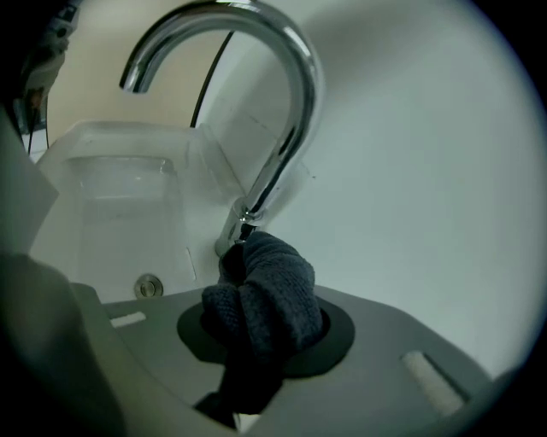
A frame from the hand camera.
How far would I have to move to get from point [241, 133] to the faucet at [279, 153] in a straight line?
approx. 23.9 cm
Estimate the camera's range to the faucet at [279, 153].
approx. 9.3 cm
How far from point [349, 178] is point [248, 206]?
approx. 11.5 cm
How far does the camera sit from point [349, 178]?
approx. 12.5 cm
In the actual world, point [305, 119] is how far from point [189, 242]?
approx. 25.0 cm
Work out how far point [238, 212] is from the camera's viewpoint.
approx. 14.1 cm
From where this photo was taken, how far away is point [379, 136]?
approx. 9.6 cm
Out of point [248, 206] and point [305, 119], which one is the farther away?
point [248, 206]
